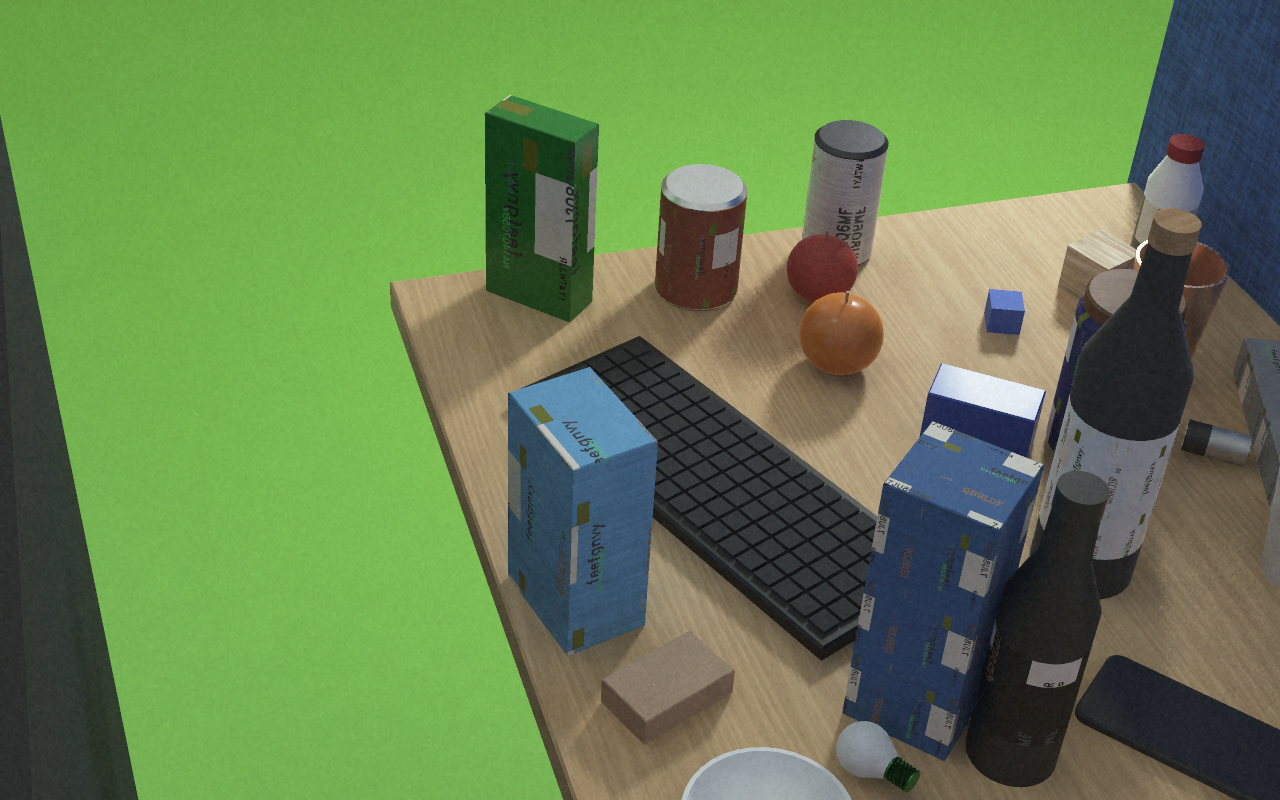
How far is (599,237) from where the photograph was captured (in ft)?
10.313

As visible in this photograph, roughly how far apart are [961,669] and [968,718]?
0.087 m

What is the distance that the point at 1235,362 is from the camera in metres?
1.503

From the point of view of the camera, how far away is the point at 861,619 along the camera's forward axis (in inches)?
43.56

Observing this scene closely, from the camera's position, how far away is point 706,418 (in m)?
1.382

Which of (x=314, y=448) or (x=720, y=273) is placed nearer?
(x=720, y=273)

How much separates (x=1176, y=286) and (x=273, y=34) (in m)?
2.910

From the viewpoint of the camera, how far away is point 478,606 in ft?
7.855

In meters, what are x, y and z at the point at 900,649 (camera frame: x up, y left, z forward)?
(-0.159, -0.166, 1.102)

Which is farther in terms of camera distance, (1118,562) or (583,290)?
(583,290)

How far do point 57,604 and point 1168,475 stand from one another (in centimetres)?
84.1

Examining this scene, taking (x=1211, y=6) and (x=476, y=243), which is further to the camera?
(x=476, y=243)

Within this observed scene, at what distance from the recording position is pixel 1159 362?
1.141m

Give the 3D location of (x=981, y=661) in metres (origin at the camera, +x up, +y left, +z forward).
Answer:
(-0.169, -0.220, 1.118)

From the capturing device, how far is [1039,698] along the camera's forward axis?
1.069 metres

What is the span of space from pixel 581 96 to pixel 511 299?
2105 mm

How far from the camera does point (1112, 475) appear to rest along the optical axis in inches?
46.83
